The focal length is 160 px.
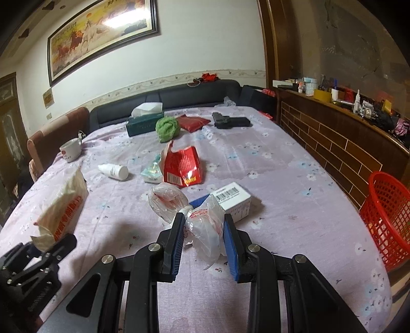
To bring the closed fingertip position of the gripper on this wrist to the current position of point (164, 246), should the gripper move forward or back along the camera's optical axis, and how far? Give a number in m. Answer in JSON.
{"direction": "back", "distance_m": 0.049}

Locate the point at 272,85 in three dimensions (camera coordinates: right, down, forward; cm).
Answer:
(68.4, -89.9, 123.6)

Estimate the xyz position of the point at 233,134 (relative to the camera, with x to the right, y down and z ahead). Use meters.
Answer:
(0.086, -0.118, 0.422)

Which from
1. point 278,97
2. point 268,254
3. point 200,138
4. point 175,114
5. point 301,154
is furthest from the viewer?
point 278,97

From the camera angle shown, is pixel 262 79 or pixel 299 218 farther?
pixel 262 79

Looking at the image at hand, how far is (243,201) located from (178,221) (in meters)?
0.097

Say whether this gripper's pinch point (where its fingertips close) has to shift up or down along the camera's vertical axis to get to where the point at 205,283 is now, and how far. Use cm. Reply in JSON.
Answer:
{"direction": "down", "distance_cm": 7.1}

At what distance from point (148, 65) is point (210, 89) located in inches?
31.49

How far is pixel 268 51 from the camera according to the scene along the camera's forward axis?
3.459ft

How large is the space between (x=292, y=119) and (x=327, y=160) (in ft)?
1.422

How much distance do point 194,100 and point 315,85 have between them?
1091 millimetres

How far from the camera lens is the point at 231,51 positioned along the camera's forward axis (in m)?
1.306

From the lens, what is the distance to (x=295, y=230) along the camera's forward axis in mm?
165

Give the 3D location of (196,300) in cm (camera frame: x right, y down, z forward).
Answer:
(-0.5, 11.9, 11.7)

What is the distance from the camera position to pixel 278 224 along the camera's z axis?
7.04 inches

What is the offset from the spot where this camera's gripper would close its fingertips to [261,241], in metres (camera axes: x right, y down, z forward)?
(0.068, 0.038, 0.036)

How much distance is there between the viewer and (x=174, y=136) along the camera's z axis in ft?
1.430

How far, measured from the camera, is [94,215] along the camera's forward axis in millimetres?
217

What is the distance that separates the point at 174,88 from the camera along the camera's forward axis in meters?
1.411

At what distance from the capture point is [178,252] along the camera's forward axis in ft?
0.272

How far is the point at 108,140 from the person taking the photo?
1.703 ft

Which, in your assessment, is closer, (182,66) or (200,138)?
(200,138)

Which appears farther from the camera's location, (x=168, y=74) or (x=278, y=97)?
(x=168, y=74)

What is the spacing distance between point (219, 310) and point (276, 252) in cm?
8.8

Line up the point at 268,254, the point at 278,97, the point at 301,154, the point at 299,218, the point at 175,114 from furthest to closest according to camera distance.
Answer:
1. the point at 278,97
2. the point at 175,114
3. the point at 301,154
4. the point at 299,218
5. the point at 268,254

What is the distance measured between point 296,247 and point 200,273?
11.4 cm

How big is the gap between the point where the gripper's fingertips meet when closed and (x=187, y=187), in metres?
0.133
